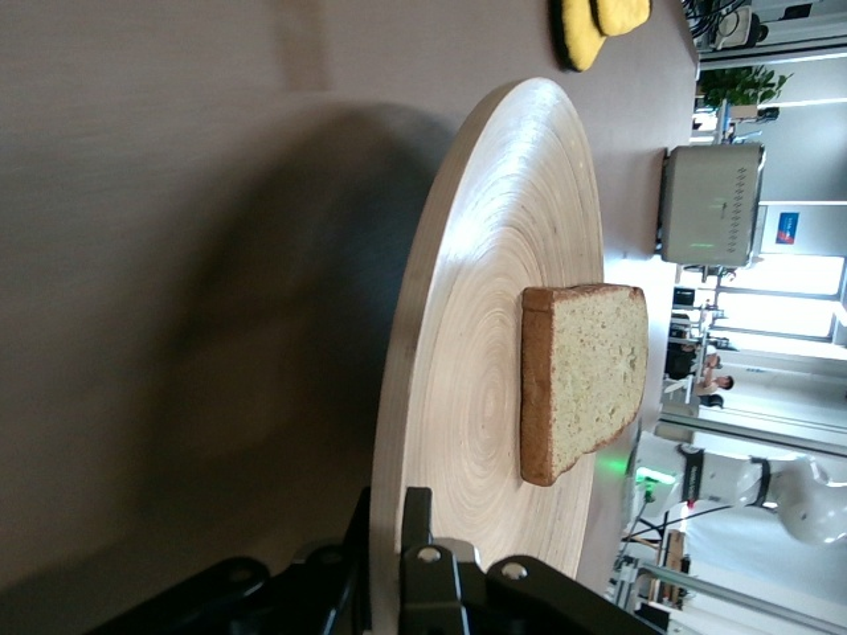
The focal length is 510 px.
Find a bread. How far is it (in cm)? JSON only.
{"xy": [581, 372], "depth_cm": 29.3}
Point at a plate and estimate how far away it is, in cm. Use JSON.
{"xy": [490, 332], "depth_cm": 24.1}
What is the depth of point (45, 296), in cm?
11.1
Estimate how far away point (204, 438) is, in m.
0.152
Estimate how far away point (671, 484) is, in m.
1.132
